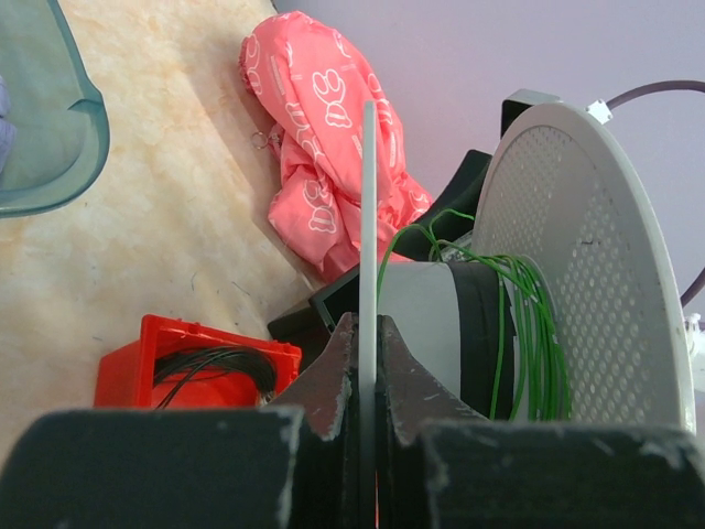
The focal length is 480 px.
How distant is point 498,402 from point 508,224 (centimeters)? No need to be exact. Return JSON.
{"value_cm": 8}
depth from camera for point 534,62
[centimeters] No need to be exact. Return JSON.
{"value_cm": 70}
what is distance between point 673,363 and point 171,108
[centimeters] No need to be exact. Return JSON.
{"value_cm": 51}
Range to point 508,224 (centimeters)? No need to be exact. Return JSON.
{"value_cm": 20}
